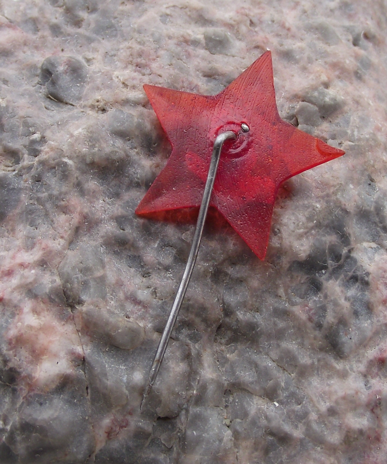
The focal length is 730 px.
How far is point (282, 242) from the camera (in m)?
0.084
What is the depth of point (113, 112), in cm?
8.5
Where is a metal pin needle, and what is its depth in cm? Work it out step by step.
Location: (191, 260)
Opposite edges: (140, 408), (227, 130)
Span in pixels = √((227 - 140)² + (408 - 130)²) = 291 px
True span ≈ 3.1 cm
Depth = focal length · true span / span in pixels = 730 · 3.1 / 291 = 7.8 cm
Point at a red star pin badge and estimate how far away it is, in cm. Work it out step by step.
Location: (234, 158)
Opposite edges: (141, 404), (267, 51)
Span in pixels = √((267 - 141)² + (404 - 51)²) = 375 px
True span ≈ 4.2 cm
Depth = focal length · true span / span in pixels = 730 · 4.2 / 375 = 8.2 cm
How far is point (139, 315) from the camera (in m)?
0.080
